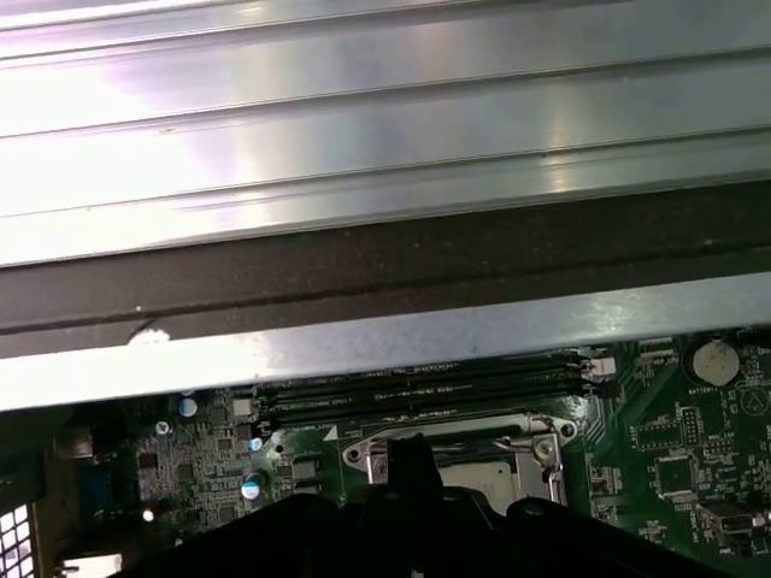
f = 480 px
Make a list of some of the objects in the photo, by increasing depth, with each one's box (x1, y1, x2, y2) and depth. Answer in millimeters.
1. silver metal rail: [0, 273, 771, 411]; 61 mm
2. green computer motherboard: [125, 330, 771, 577]; 208 mm
3. silver metal rail: [0, 0, 771, 266]; 236 mm

